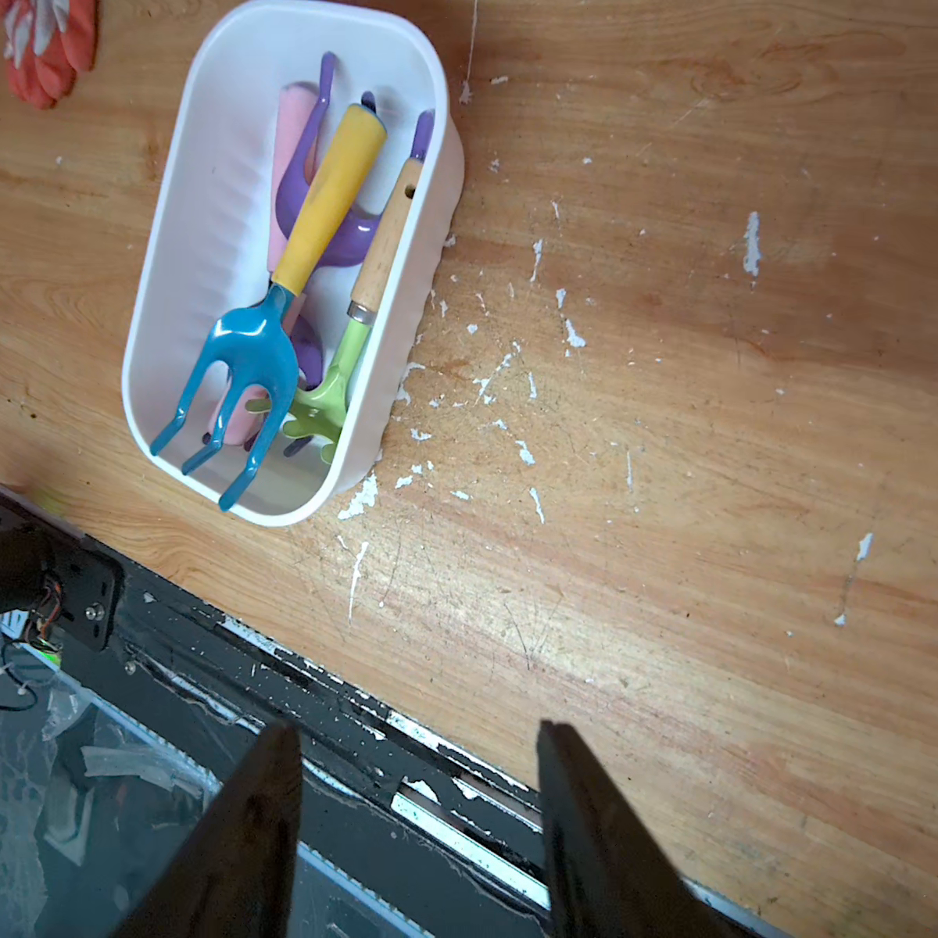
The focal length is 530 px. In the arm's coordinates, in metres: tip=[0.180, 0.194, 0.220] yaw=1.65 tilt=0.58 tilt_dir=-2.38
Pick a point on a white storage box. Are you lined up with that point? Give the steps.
White storage box: at (266, 47)
Going straight down, the gripper lands at: (579, 552)
Offset right in the image ≈ -0.167 m
Offset up in the image ≈ 0.261 m
Image right, in the arm's axes = (cos(yaw), sin(yaw)) = (cos(1.65), sin(1.65)) = (-0.079, 0.997)
Image up, in the arm's axes = (-sin(yaw), cos(yaw)) = (-0.997, -0.079)
Move = offset right × image right + offset up × image up = -0.167 × (-0.079, 0.997) + 0.261 × (-0.997, -0.079) = (-0.247, -0.187) m
Goal = tip + move = (0.180, 0.194) + (-0.247, -0.187) = (-0.067, 0.007) m
Length of the move = √((-0.247)² + (-0.187)²) = 0.310 m
Lined up (within 0.02 m)? 0.310 ≥ 0.02, so no
